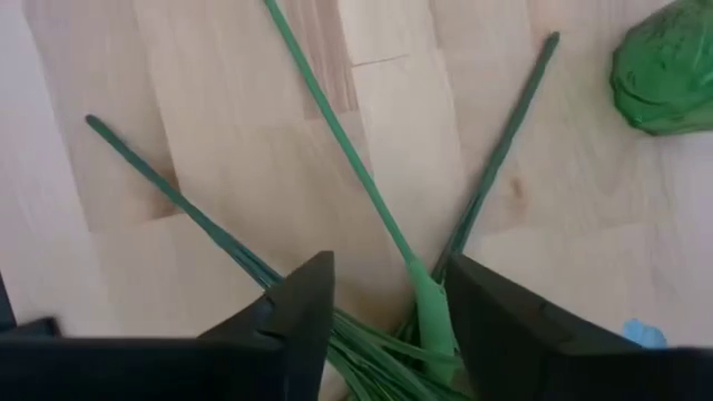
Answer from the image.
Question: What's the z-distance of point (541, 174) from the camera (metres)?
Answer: Relative to the camera, point (541, 174) sits at a depth of 0.188 metres.

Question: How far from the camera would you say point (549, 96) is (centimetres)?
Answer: Point (549, 96) has a depth from the camera of 18.5 centimetres.

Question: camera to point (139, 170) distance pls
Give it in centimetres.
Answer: The camera sees point (139, 170) at a depth of 17.0 centimetres.

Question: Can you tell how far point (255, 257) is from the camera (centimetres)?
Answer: From where the picture was taken, point (255, 257) is about 17.8 centimetres away.

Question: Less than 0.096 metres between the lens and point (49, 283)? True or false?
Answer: false

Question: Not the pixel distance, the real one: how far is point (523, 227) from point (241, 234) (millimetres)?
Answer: A straight line from point (523, 227) to point (241, 234) would be 145 millimetres long.

